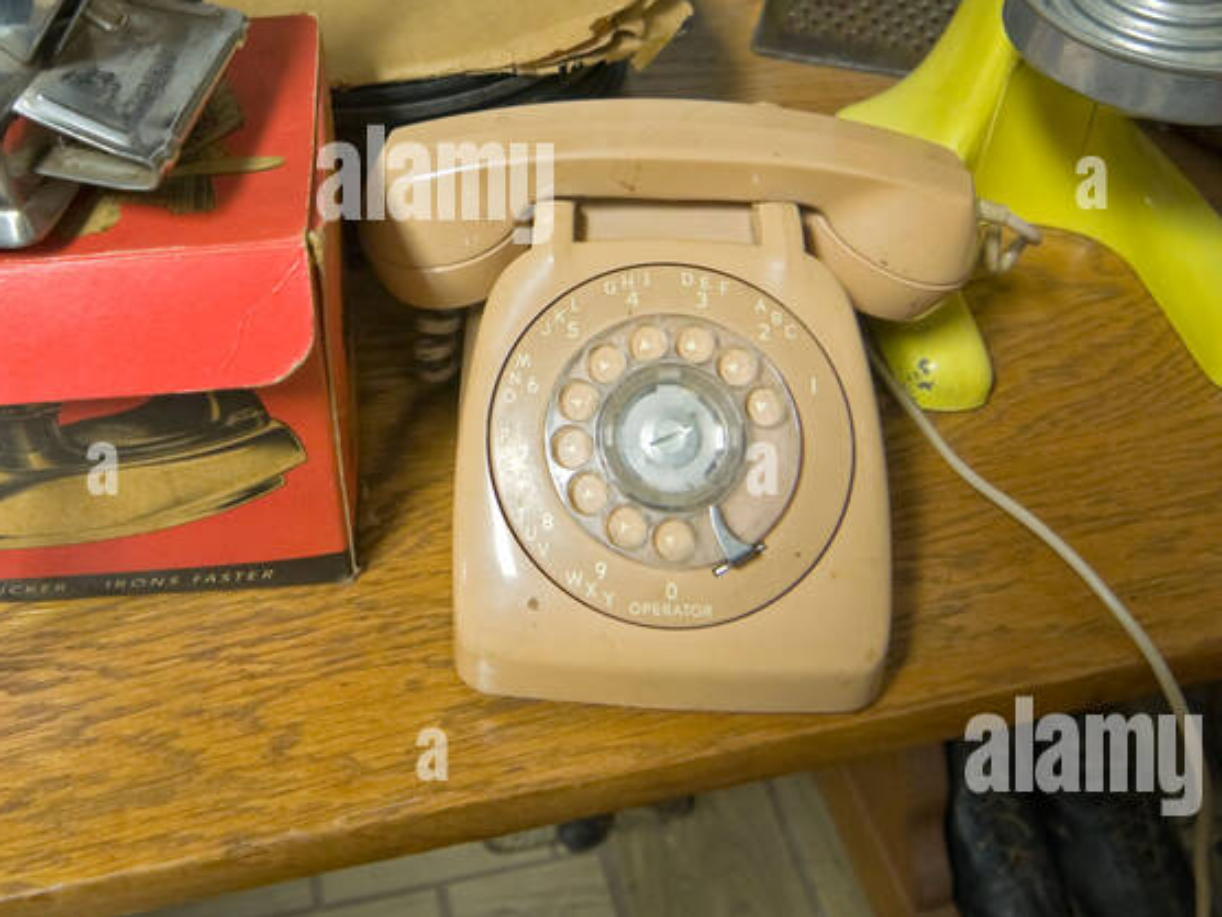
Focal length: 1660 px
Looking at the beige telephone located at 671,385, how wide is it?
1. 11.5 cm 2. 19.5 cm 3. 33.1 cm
2
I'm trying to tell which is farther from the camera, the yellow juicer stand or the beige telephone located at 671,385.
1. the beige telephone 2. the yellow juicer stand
2
